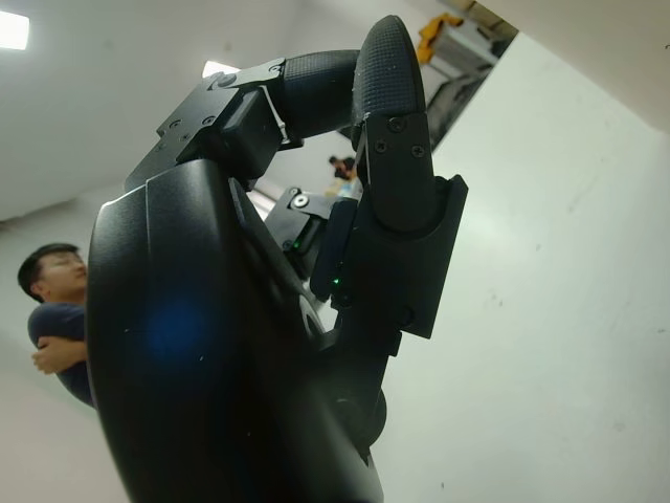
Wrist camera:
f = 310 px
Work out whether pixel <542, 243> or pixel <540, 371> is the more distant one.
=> pixel <542, 243>
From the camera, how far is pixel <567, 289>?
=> 0.169 m
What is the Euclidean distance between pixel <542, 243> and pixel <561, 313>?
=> 0.059 m
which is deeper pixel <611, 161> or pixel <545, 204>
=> pixel <545, 204>
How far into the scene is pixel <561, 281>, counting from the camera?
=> 0.176 m
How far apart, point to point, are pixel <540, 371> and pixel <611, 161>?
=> 0.134 m
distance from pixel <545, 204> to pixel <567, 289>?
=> 0.081 m
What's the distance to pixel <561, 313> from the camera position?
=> 0.165 m
